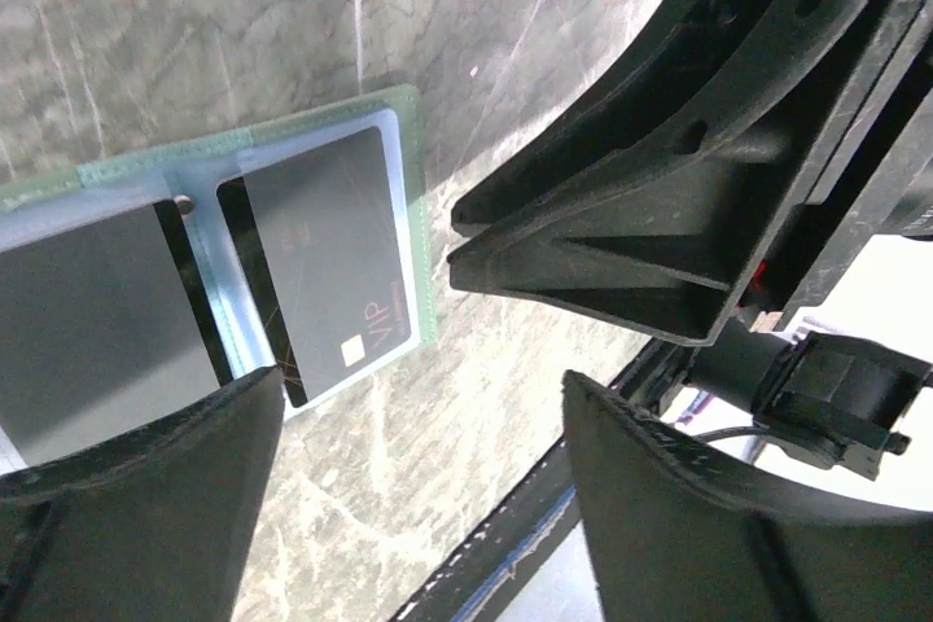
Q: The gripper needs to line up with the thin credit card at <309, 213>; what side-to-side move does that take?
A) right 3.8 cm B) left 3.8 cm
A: B
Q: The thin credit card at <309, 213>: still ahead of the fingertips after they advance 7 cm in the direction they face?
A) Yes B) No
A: B
